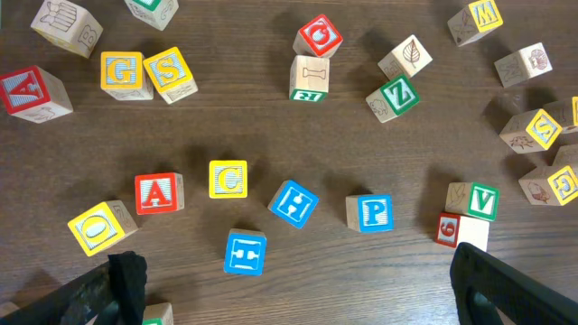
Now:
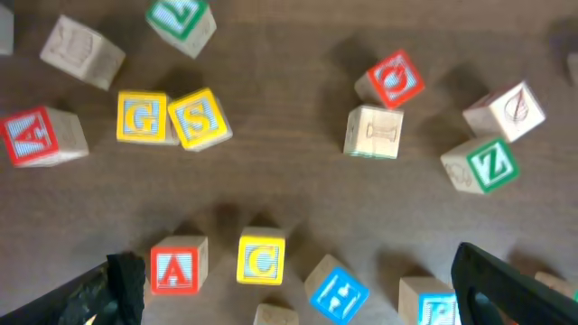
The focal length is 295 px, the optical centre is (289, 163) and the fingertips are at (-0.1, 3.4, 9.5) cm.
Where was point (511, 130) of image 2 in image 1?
[410, 68]
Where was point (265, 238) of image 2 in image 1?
[230, 161]
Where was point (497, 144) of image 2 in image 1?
[401, 79]
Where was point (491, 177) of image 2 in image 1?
[400, 103]
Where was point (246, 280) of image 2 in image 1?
[216, 196]
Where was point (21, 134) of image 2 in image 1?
[15, 89]
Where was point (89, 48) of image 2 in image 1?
[74, 17]
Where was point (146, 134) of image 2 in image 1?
[126, 83]
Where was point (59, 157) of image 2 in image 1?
[47, 113]
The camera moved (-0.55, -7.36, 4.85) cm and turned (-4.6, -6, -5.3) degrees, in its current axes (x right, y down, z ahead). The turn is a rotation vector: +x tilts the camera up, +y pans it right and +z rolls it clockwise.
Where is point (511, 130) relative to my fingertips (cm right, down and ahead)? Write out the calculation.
Same point in image 1: (410, 68)
Lens distortion: small
Corrected for the turn = (410, 68) rotated by (4.6, 6, 5.3) degrees = (462, 49)
Parallax in y = 49 − 130 = -81 px
Pixels from centre = 49 − 163 = -114 px
Depth = (focal length × move down − pixels from centre × move ahead) / parallax = (295 × (-7.36) − (-114) × 4.85) / (-81) = (-2171.2 − (-552.9)) / (-81) = -1618.3 / (-81) = 20.0 cm
Right of the camera ≈ 15.3 cm
Down from the camera ≈ -2.2 cm
Offset = (right, down, depth) − fingertips = (15.3, -2.2, 20.0) − (-0.1, 3.4, 9.5) = (15.4, -5.6, 10.5) cm
Is that point where the fingertips would close? no
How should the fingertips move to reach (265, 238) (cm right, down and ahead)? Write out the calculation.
Same point in image 1: (230, 161)
Lens distortion: small
Corrected for the turn = (230, 161) rotated by (4.6, 6, 5.3) degrees = (263, 133)
Parallax in y = 133 − 238 = -105 px
Pixels from centre = 133 − 163 = -30 px
Depth = (focal length × move down − pixels from centre × move ahead) / parallax = (295 × (-7.36) − (-30) × 4.85) / (-105) = (-2171.2 − (-145.5)) / (-105) = -2025.7 / (-105) = 19.3 cm
Right of the camera = (x − centre x) × depth / focal length = (265 − 289) × 19.3 / 295 = -1.6 cm
Down from the camera = (y − centre y) × depth / focal length = (238 − 163) × 19.3 / 295 = 4.9 cm
Offset = (right, down, depth) − fingertips = (-1.6, 4.9, 19.3) − (-0.1, 3.4, 9.5) = (-1.5, 1.5, 9.8) cm
Is that point where the fingertips would close? no
